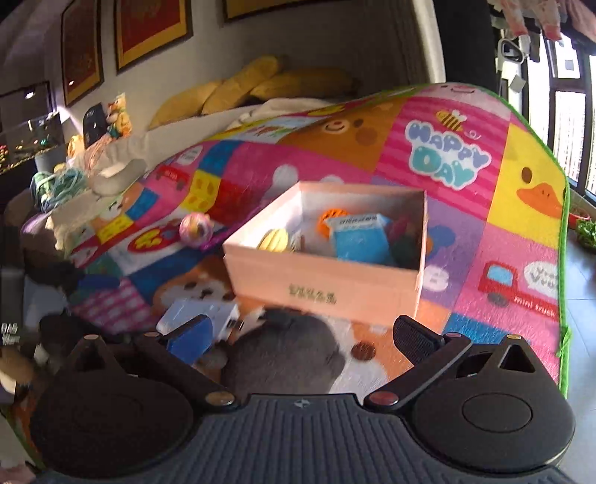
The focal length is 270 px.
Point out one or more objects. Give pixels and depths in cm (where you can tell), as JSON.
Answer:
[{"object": "blue packet", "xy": [359, 238], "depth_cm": 30.2}, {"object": "open pink cardboard box", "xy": [328, 282], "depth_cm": 24.5}, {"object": "yellow toy", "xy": [273, 238], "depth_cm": 34.0}, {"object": "orange toy", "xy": [325, 225]}, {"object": "white power adapter", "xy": [222, 313]}, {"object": "dark plush toy", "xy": [282, 353]}]

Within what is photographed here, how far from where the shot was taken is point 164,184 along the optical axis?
63.3cm

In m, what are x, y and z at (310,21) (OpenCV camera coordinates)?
(0.037, -1.038, 0.941)

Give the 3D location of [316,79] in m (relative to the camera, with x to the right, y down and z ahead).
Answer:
(0.056, -0.656, 0.921)

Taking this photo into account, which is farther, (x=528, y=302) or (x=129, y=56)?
(x=129, y=56)

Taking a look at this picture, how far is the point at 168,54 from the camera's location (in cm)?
116.9

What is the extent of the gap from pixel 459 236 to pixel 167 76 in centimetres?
166.3

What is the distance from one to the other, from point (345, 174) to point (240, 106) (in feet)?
2.923

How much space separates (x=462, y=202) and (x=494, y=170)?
8.4 cm

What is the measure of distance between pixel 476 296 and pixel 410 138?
266 millimetres

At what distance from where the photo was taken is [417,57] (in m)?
0.580

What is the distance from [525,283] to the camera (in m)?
0.262

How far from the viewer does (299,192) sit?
418mm

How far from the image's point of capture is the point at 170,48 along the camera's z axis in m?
1.149

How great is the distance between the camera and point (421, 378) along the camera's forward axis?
0.210ft

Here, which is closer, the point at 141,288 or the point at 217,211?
the point at 141,288

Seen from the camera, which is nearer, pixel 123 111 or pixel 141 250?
pixel 141 250

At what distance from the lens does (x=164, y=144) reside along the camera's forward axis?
121.9 cm
